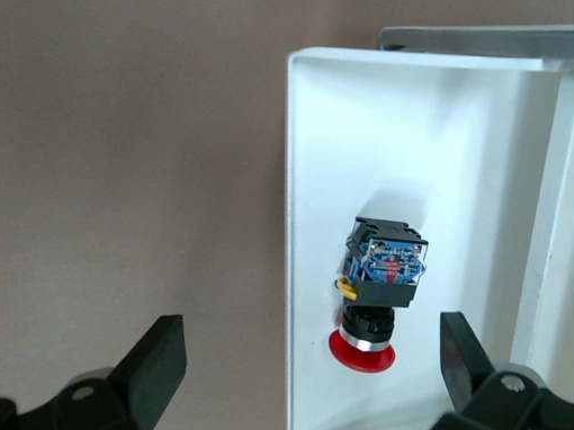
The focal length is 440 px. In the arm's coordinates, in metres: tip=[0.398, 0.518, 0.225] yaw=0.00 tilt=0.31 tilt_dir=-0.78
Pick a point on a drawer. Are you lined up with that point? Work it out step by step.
Drawer: pixel (316, 230)
Spot straight below the gripper: (287, 232)
Gap right in the image ≈ 0.017 m
Gap up in the image ≈ -0.002 m
Image right, in the arm's axes = (cos(yaw), sin(yaw)) = (cos(0.00), sin(0.00)) = (1.000, 0.000)
Image up, in the arm's axes = (-sin(yaw), cos(yaw)) = (0.000, 1.000)
Move = gap right × image right + gap up × image up = 0.017 × (1.000, 0.000) + (-0.002) × (0.000, 1.000) = (0.017, -0.002) m
Target = tip + move = (0.398, 0.518) + (0.017, -0.002) = (0.415, 0.516) m
Distance to move = √(0.017² + (-0.002)²) = 0.017 m
Lined up (within 0.02 m)? 0.017 < 0.02, so yes
